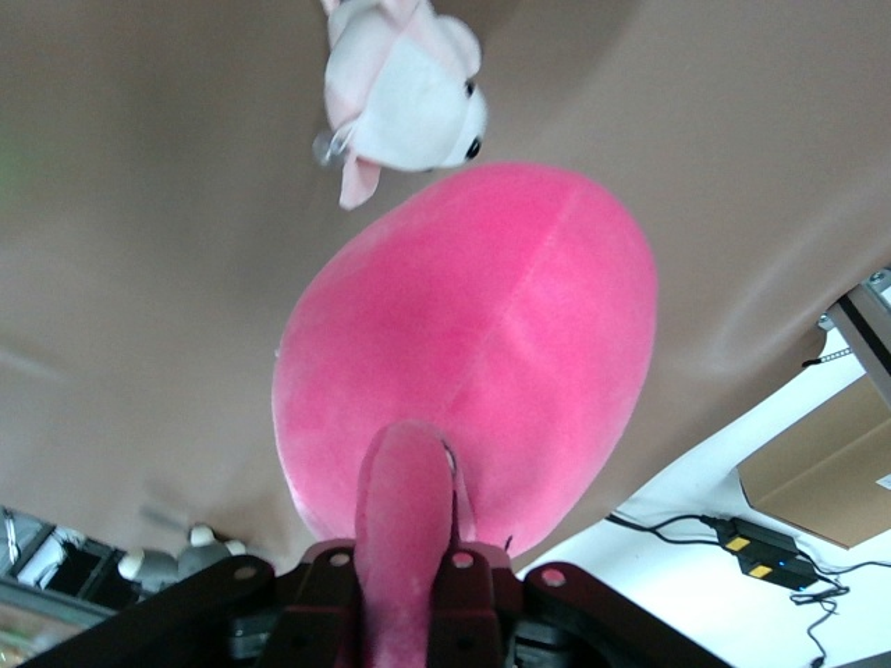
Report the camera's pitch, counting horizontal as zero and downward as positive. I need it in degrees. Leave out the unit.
49

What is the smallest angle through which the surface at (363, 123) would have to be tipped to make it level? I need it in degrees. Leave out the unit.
15

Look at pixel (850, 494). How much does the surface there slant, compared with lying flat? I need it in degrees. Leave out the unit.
2

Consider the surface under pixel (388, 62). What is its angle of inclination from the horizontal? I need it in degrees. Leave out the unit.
37

